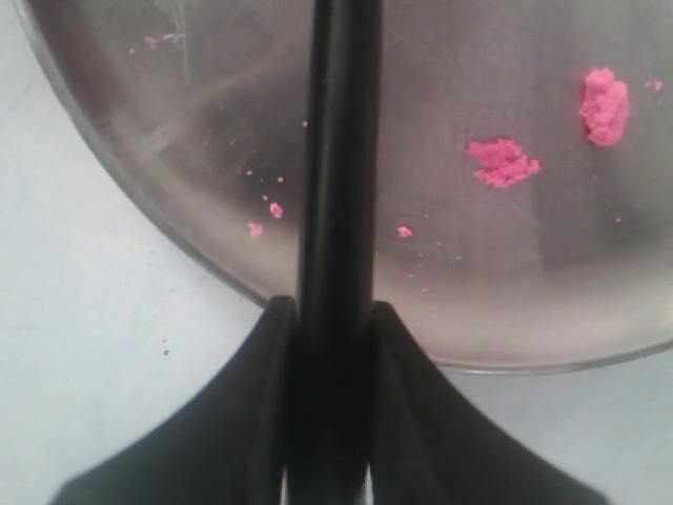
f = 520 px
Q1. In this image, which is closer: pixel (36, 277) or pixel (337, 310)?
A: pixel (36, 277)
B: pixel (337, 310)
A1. B: pixel (337, 310)

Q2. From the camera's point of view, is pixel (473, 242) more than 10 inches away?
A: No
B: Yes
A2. A: No

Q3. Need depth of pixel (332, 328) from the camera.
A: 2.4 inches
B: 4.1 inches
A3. B: 4.1 inches

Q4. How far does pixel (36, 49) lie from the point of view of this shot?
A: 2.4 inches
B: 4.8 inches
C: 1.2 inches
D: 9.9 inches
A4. B: 4.8 inches

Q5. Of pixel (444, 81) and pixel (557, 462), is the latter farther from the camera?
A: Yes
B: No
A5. A: Yes

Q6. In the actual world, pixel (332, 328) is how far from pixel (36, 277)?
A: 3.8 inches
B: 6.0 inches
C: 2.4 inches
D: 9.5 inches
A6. A: 3.8 inches

